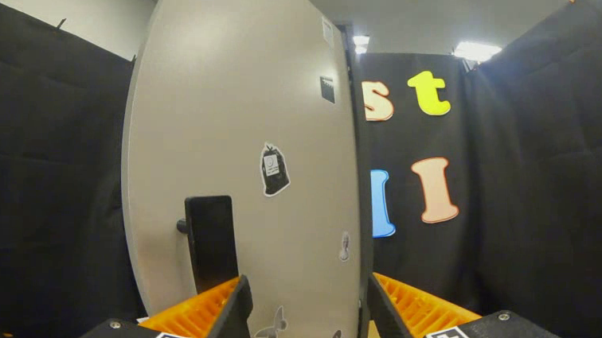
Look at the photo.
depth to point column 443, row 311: 8.4 cm
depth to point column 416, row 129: 99.0 cm
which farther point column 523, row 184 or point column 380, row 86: point column 380, row 86
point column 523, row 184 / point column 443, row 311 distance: 93.7 cm
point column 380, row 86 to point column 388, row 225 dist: 69.4 cm
